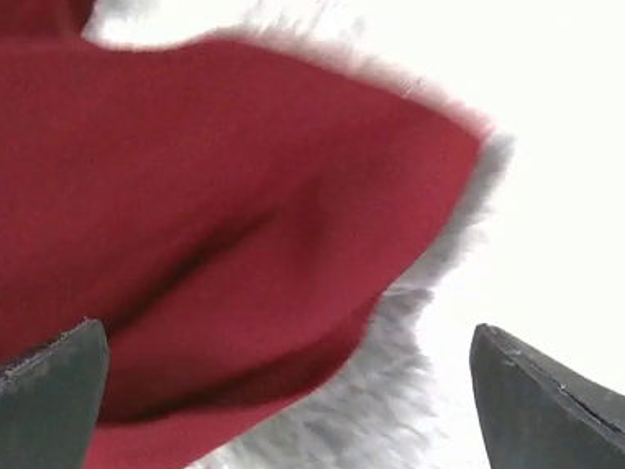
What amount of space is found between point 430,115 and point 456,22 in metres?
0.073

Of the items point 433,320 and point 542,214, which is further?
point 433,320

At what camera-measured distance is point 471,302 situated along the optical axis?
317 mm

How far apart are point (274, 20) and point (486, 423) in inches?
12.41

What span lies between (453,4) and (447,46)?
0.84 inches

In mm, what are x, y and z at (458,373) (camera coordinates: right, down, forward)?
(73, 69, 319)

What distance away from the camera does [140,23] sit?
46.6 cm

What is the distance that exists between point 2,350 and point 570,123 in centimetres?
25.2

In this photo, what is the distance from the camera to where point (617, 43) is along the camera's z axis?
285 millimetres

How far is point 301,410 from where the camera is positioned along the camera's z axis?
1.217 ft

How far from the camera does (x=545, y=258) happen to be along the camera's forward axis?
0.298m

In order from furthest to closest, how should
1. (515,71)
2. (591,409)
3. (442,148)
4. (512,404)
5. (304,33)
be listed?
(304,33)
(515,71)
(442,148)
(512,404)
(591,409)

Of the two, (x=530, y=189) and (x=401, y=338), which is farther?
(x=401, y=338)

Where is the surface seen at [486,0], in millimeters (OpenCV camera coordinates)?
(85, -114, 320)

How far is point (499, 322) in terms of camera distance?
12.15 inches

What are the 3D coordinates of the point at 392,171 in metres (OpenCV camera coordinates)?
(0.035, -0.028, 0.286)

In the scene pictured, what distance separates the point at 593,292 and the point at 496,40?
129mm

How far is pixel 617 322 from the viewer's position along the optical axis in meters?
0.279

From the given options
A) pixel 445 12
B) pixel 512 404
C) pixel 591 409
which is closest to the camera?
pixel 591 409

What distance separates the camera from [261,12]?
1.315 feet

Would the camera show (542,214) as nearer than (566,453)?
No

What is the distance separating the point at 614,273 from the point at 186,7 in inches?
12.51

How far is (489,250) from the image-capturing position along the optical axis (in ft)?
1.027
